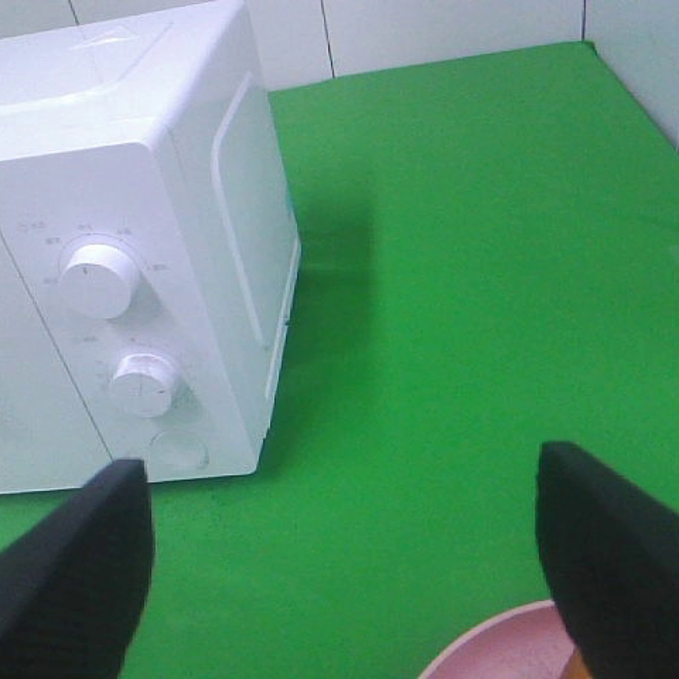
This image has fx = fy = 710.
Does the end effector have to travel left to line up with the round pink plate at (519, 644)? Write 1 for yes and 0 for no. 0
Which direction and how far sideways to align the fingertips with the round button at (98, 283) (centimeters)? 11.4cm to the left, roughly.
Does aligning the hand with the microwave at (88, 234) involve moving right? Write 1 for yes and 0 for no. 0
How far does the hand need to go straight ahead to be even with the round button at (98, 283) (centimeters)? Around 24.2cm to go.
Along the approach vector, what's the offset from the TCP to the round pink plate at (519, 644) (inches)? Around 6.3in to go.
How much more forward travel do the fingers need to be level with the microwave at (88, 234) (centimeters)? I'd say 24.6cm.
